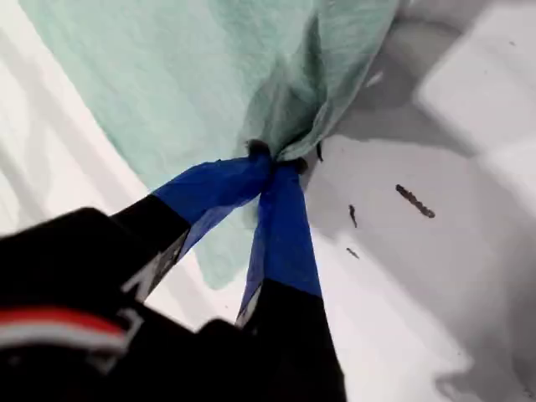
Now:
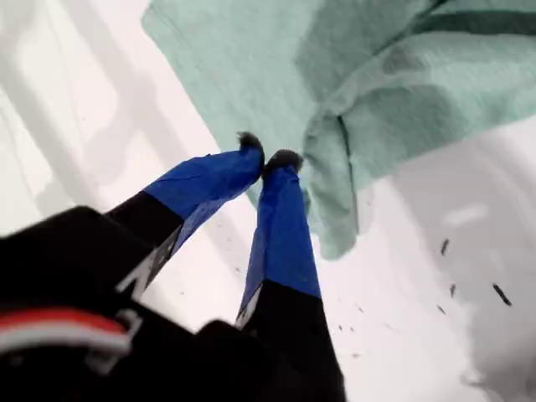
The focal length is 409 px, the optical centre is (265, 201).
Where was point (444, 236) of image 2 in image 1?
[348, 197]
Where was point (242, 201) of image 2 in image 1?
hidden
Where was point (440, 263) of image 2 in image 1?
[357, 239]
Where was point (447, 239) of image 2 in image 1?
[353, 201]
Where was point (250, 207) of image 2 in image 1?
hidden
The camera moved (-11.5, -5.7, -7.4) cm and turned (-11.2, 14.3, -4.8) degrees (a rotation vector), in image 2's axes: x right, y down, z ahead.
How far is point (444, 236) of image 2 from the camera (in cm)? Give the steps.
In image 1: (348, 197)
Lens distortion: small
Corrected for the turn = (348, 197) rotated by (11.2, -14.3, 4.8) degrees = (249, 119)
Disparity in x = 249 - 444 = -195 px
Pixels from centre = 249 - 265 = -16 px
Depth = (focal length * move right - pixels from centre * move ahead) / disparity = (409 * (-11.5) - (-16) * (-7.4)) / (-195) = (-4703.5 - 118.4) / (-195) = -4821.9 / (-195) = 24.7 cm
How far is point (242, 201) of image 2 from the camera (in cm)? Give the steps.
In image 1: hidden, so can't triangulate
Depth ~ 31.7 cm
